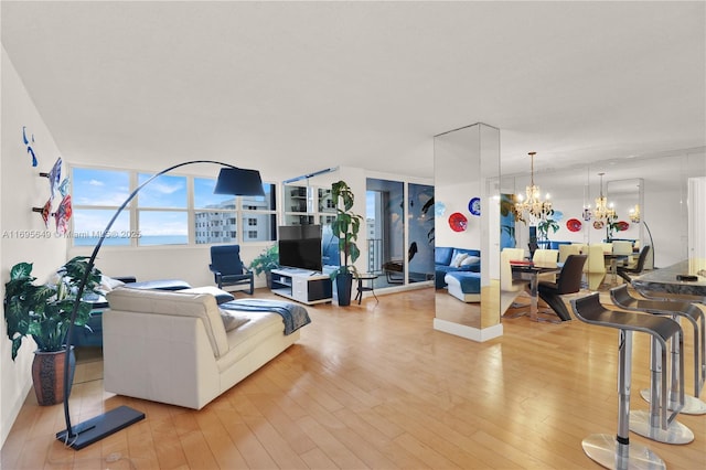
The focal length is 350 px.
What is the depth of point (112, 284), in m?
4.377
